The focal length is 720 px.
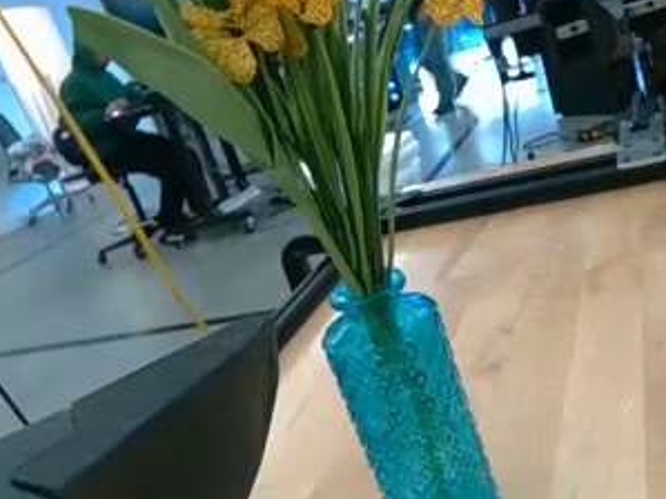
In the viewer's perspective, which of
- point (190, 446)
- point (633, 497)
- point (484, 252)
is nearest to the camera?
point (190, 446)

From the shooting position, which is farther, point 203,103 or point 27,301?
point 27,301

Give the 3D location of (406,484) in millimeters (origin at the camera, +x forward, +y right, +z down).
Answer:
(329, 34, 107)

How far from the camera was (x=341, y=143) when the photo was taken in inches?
10.80

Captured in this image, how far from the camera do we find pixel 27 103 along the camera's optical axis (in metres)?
5.49

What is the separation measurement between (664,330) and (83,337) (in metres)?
3.26

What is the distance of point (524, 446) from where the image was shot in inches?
15.30

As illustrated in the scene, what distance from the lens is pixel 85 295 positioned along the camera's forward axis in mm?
4008

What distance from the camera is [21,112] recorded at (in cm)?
549.1

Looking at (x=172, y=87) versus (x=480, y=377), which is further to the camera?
(x=480, y=377)

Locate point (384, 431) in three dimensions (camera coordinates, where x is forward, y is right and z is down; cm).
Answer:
(32.0, 2.4, 8.0)

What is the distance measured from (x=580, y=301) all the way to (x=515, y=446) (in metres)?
0.16

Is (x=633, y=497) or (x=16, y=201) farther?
(x=16, y=201)

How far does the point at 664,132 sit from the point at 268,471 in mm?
513

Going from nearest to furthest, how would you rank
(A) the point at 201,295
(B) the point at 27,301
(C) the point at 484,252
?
(C) the point at 484,252 → (A) the point at 201,295 → (B) the point at 27,301

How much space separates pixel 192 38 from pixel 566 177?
55.9 centimetres

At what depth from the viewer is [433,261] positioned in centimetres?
68.9

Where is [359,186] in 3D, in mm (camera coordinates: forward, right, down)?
(283, 11, -25)

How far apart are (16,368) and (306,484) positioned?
3291 mm

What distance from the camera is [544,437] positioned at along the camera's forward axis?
387 millimetres

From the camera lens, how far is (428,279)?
2.158 ft

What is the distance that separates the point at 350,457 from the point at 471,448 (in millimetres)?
128

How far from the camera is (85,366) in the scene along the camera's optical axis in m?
3.16
